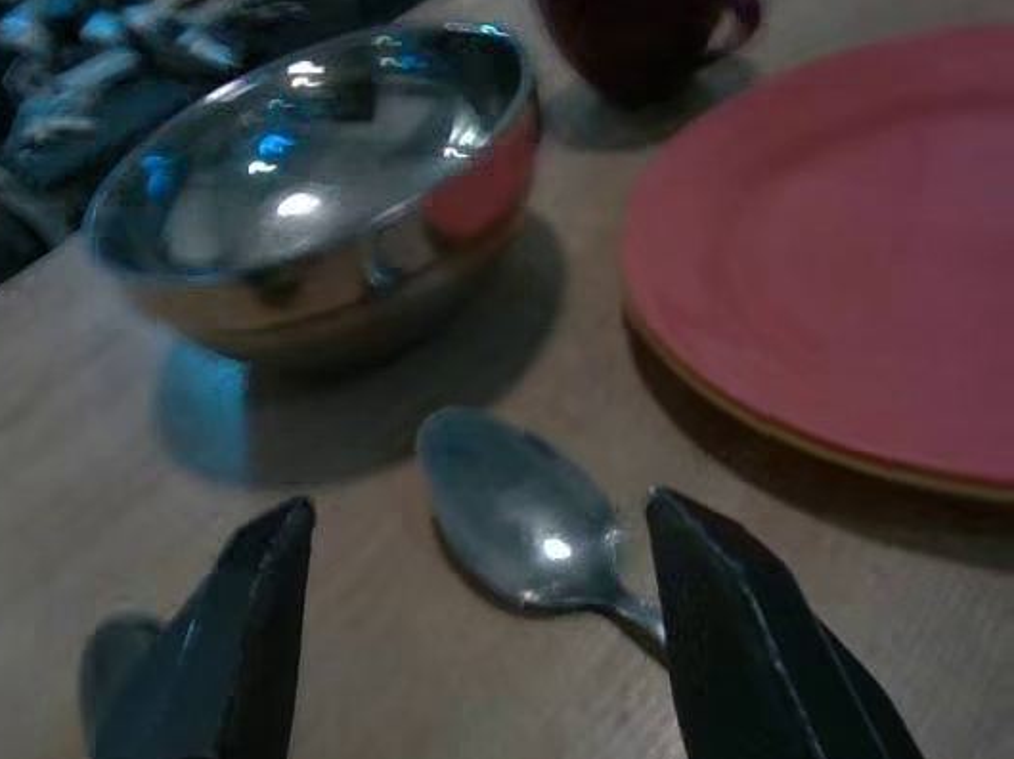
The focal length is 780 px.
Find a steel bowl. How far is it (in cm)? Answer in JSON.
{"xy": [352, 192], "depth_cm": 32.2}
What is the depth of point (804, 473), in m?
0.191
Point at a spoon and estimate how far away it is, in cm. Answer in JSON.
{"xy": [527, 520], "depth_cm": 19.8}
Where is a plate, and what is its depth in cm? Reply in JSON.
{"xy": [819, 234], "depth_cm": 24.7}
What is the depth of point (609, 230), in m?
0.293
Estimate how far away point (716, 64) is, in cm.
34.5
